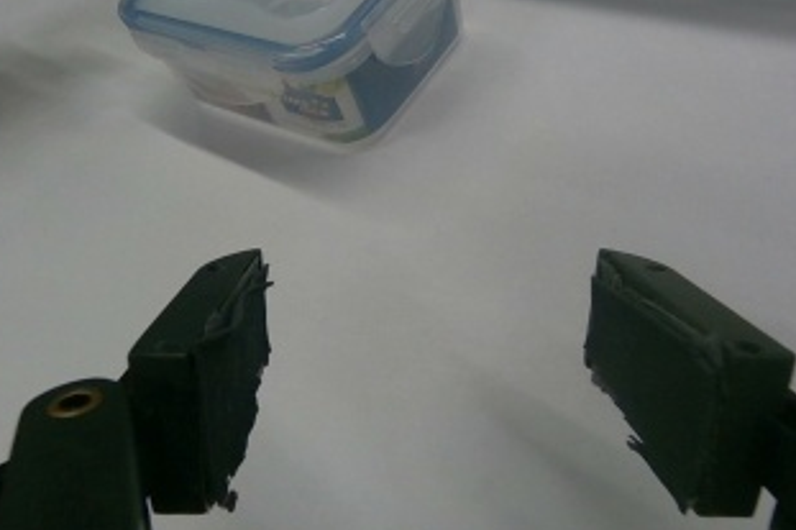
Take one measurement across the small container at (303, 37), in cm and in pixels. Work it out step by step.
Actual size ≈ 12.2 cm
Edge pixels: (142, 47), (451, 47)
Size in the image = 451 - 142 = 309 px
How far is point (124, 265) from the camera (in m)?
0.215
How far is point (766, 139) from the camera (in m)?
0.168
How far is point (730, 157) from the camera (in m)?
0.168
